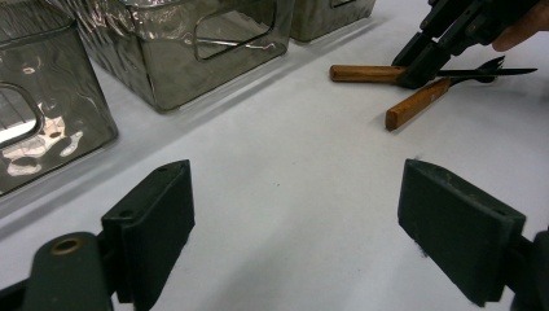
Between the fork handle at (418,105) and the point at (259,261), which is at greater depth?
The fork handle at (418,105)

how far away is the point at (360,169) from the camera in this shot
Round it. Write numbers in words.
Nineteen centimetres

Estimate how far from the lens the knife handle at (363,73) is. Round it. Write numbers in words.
Twenty-five centimetres

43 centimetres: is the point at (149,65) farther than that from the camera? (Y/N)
N

